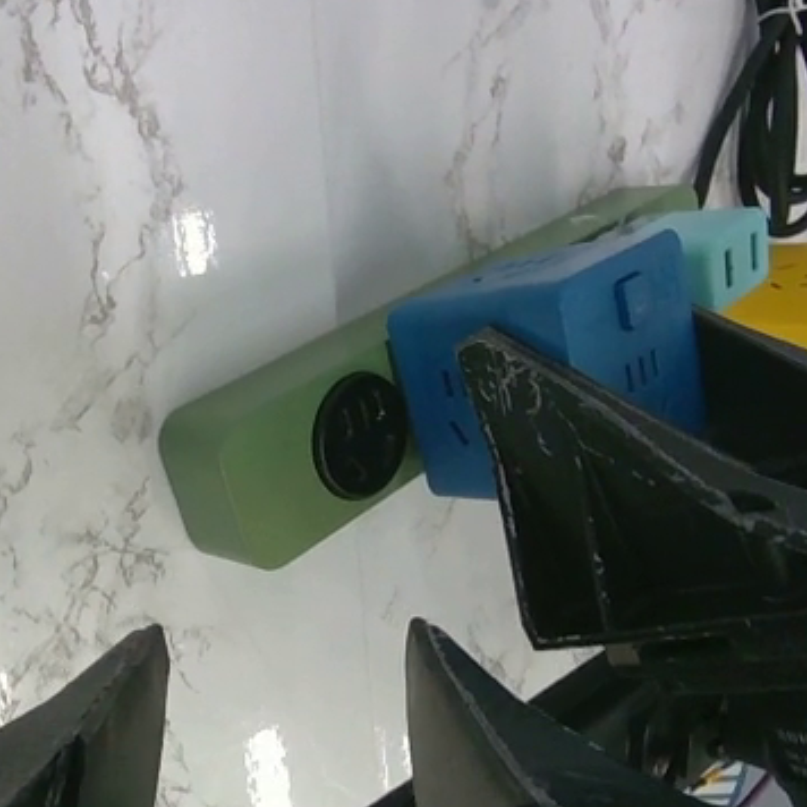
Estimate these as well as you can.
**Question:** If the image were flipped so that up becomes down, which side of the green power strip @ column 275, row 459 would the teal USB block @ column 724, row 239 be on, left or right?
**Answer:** Right

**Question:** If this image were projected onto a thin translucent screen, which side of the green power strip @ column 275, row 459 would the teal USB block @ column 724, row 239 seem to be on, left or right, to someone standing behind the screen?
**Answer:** Left

